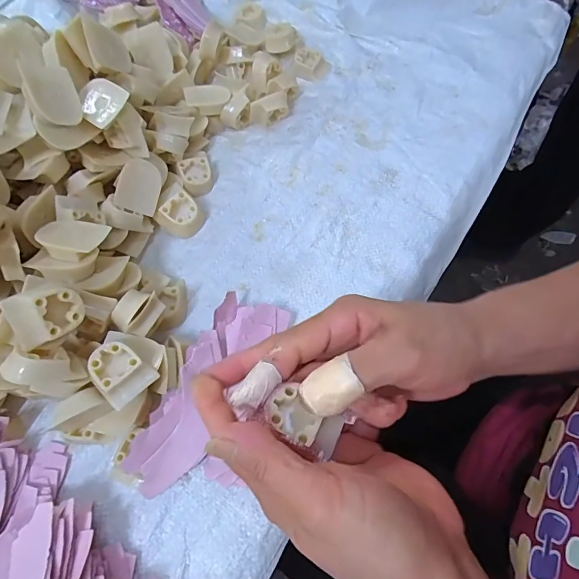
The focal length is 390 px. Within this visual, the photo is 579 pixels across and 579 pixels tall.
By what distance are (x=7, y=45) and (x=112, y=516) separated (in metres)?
0.365

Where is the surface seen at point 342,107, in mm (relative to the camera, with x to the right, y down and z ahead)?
(61, -209, 448)

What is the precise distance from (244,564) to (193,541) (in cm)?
4.0

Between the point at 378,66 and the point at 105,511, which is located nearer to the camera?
the point at 105,511

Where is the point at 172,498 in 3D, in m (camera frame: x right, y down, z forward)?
(-0.088, 0.157, 0.293)

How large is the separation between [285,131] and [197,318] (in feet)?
0.753

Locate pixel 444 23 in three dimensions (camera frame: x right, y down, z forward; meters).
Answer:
(0.197, -0.337, 0.494)

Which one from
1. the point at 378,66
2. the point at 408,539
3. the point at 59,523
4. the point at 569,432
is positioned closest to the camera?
the point at 408,539

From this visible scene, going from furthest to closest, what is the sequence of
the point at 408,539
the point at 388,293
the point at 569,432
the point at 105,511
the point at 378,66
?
the point at 378,66, the point at 388,293, the point at 105,511, the point at 569,432, the point at 408,539

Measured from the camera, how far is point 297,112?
440 millimetres

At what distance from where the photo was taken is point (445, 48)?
0.479 m

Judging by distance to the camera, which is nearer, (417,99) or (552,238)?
(417,99)

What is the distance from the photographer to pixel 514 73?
1.497 feet

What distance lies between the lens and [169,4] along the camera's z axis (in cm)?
45.3

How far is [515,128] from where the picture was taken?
0.437 metres

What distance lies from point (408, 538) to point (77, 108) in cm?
35.9

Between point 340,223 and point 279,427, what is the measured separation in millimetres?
239

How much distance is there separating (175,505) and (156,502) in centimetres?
1.4

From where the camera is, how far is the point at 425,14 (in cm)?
49.2

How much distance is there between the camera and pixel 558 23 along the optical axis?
481mm

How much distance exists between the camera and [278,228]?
0.384 metres

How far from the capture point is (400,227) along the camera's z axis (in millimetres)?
380
